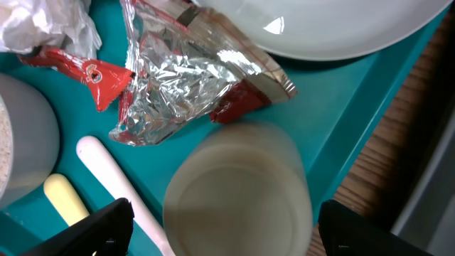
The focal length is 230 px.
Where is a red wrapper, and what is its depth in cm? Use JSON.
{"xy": [106, 77], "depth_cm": 16.2}
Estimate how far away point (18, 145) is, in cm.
14.7
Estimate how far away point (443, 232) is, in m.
0.101
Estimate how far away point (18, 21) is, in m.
0.147
